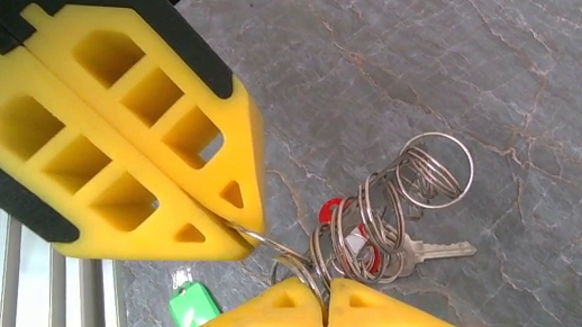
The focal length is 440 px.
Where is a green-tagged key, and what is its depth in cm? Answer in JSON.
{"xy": [192, 303], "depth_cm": 23.8}
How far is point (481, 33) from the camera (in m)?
0.317
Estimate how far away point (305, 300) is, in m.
0.080
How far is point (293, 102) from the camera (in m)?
0.307
